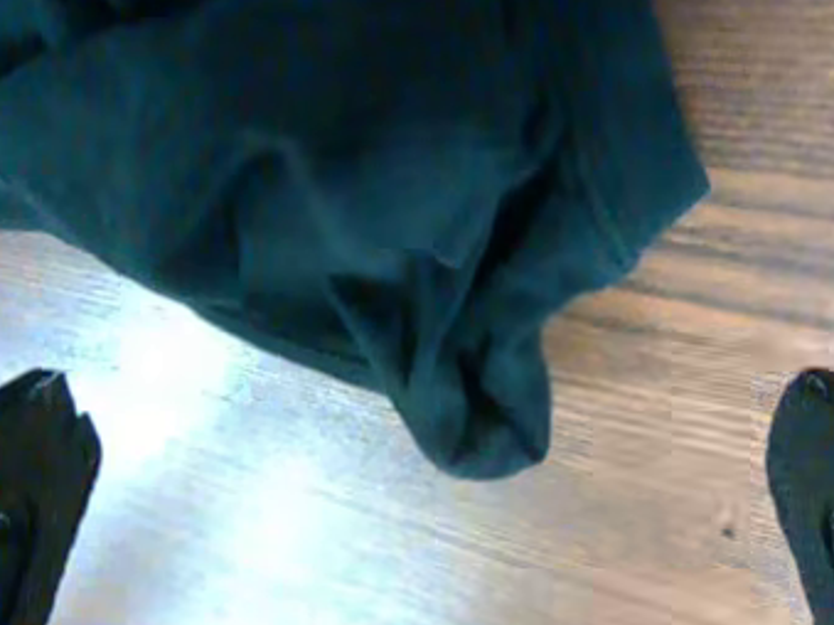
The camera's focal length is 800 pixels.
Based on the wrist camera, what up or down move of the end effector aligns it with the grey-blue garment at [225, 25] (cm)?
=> Up 4.3 cm
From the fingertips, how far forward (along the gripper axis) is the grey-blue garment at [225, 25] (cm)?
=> 7.5 cm
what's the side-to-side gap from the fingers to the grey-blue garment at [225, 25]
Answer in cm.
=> Left 3.7 cm
